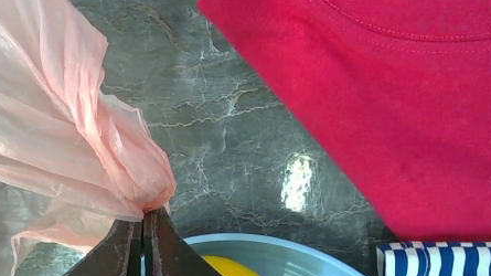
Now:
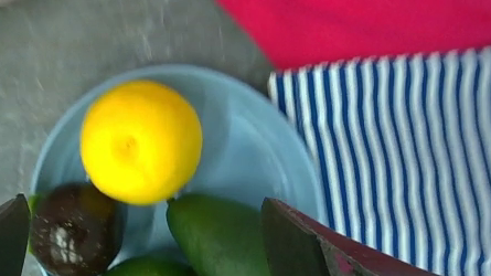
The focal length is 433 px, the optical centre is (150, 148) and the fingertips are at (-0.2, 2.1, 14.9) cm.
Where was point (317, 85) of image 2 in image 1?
[456, 270]
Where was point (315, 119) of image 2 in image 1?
out of view
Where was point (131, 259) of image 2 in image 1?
out of view
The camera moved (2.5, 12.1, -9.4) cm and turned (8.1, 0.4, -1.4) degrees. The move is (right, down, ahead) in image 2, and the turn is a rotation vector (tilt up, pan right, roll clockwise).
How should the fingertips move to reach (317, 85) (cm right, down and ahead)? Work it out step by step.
In image 1: (456, 270)
Lens distortion: small
Corrected for the turn = (456, 270) rotated by (-8.1, -0.4, 1.4) degrees = (464, 346)
Parallax in y = 346 - 85 = 261 px
Pixels from centre = 346 - 148 = 198 px
Depth = (focal length * move down - pixels from centre * move ahead) / parallax = (433 * 12.1 - 198 * (-9.4)) / 261 = (5239.3 - (-1861.2)) / 261 = 7100.5 / 261 = 27.2 cm
Right of the camera = (x - centre x) * depth / focal length = (317 - 150) * 27.2 / 433 = 10.5 cm
Down from the camera = (y - centre y) * depth / focal length = (85 - 148) * 27.2 / 433 = -4.0 cm
Offset = (right, down, depth) - fingertips = (10.5, -4.0, 27.2) - (-0.2, 2.1, 14.9) = (10.7, -6.1, 12.3) cm
If I closed now, would that point be between the fingertips? no
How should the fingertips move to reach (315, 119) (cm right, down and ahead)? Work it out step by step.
In image 1: out of view, so can't triangulate
Estimated depth ~ 27.4 cm
Right of the camera = (x - centre x) * depth / focal length = (315 - 150) * 27.4 / 433 = 10.4 cm
Down from the camera = (y - centre y) * depth / focal length = (119 - 148) * 27.4 / 433 = -1.8 cm
Offset = (right, down, depth) - fingertips = (10.4, -1.8, 27.4) - (-0.2, 2.1, 14.9) = (10.6, -3.9, 12.5) cm
If I closed now, would that point be between the fingertips? no
